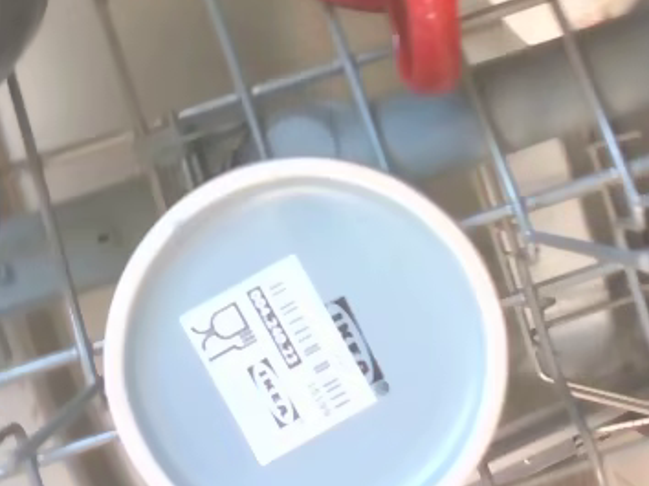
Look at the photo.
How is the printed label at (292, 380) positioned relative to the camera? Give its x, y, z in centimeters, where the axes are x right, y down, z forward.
(-1.6, 2.8, 20.7)

